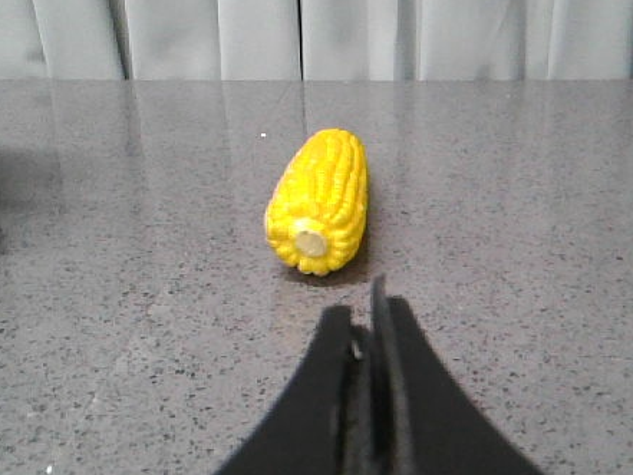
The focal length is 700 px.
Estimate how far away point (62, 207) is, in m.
0.457
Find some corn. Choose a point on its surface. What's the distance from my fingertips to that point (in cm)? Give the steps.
Where the fingertips would meet: at (372, 356), depth ≈ 11.7 cm
Corn: at (316, 211), depth ≈ 34.7 cm
Ahead = object depth − fingertip depth = 34.7 − 11.7 = 23.0 cm
Right of the fingertips ≈ -2.2 cm
Down from the fingertips ≈ -0.8 cm
Total distance = √(ahead² + right² + down²) = √(23.0² + (-2.2)² + (-0.8)²) = 23.1 cm
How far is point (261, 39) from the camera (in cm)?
76.5
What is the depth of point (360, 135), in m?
0.592
